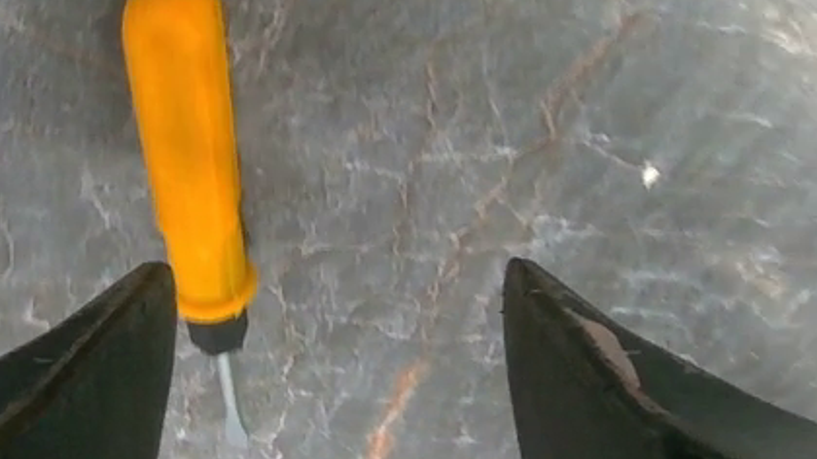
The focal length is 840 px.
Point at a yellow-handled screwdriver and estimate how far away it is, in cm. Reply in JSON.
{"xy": [172, 12], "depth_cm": 13.3}
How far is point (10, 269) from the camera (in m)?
0.19
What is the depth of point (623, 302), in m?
0.21
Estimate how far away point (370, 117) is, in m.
0.16
